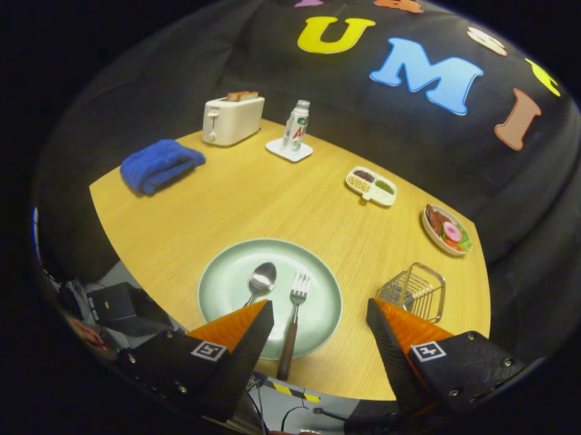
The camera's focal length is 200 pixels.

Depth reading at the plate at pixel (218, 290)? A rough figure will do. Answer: The plate at pixel (218, 290) has a depth from the camera of 24 centimetres.
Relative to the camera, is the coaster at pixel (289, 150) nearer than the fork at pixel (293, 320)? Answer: nope
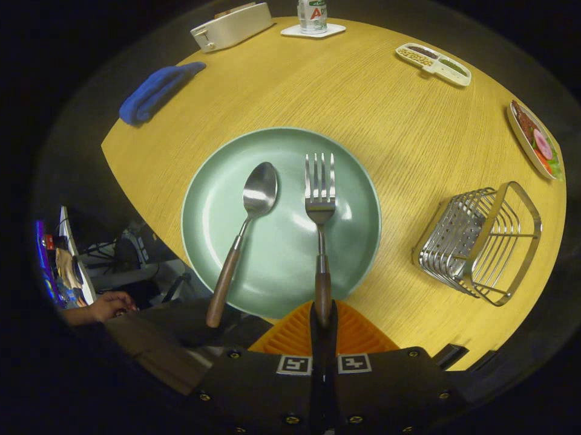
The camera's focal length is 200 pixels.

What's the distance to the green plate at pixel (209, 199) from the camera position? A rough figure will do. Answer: Seen from the camera, the green plate at pixel (209, 199) lies at a depth of 21 centimetres.
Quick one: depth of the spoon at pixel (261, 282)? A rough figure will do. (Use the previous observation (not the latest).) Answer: The spoon at pixel (261, 282) lies at roughly 27 centimetres from the camera.
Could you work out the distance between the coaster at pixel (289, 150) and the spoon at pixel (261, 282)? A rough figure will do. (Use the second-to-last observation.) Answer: Taking depth into account, the coaster at pixel (289, 150) and the spoon at pixel (261, 282) are 46 centimetres apart.
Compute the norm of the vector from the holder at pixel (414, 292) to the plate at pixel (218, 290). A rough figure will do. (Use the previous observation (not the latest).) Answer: The real-world distance between the holder at pixel (414, 292) and the plate at pixel (218, 290) is approximately 34 centimetres.
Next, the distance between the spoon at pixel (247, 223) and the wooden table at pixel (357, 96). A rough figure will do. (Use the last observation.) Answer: The Euclidean distance from the spoon at pixel (247, 223) to the wooden table at pixel (357, 96) measures 23 centimetres.
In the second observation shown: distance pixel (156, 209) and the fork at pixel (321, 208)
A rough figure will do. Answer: The estimated distance from the fork at pixel (321, 208) to pixel (156, 209) is 25 centimetres.
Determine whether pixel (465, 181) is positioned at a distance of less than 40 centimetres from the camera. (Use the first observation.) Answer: nope
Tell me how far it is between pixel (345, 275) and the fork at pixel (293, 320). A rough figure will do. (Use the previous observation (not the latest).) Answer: Going straight from pixel (345, 275) to the fork at pixel (293, 320) covers 13 centimetres.
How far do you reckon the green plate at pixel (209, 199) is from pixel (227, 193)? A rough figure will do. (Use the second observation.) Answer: The direct distance between the green plate at pixel (209, 199) and pixel (227, 193) works out to 2 centimetres.
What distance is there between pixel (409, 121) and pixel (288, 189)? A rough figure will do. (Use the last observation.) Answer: The distance from pixel (409, 121) to pixel (288, 189) is 18 centimetres.
